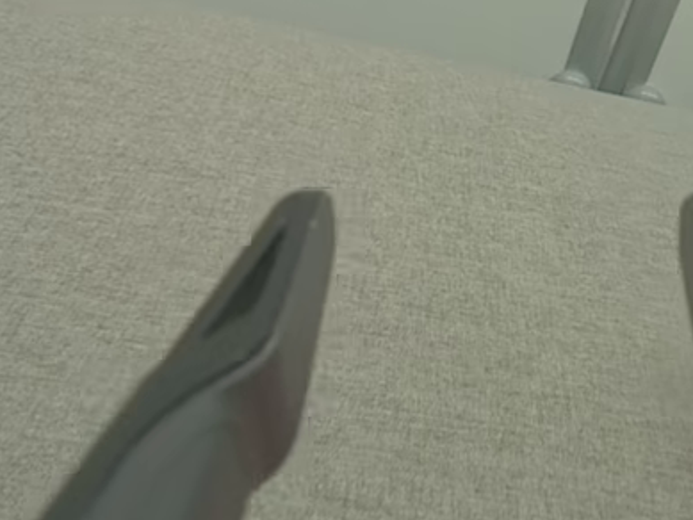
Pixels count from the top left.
Question: Estimate how far pixel (506, 195) lies from pixel (626, 31) in the physical scene. A rough figure will do. Tell me briefly.
Answer: It's about 18 inches.

Question: how far away is pixel (38, 451) from the camera in this shot
A rough figure will do. Tell me briefly.
Answer: Roughly 8 inches.

Question: From the camera, how far is pixel (127, 134)? A rough figure will do. Tell me briefly.
Answer: Its depth is about 12 inches.

Question: How far into the scene is pixel (27, 221), counting from the camera? A rough figure will do. Tell me briefly.
Answer: That's 11 inches.

Question: What is the distance between pixel (207, 184) and pixel (38, 451), measured point to point? A rough figure will do. Tell me briefly.
Answer: I get 4 inches.

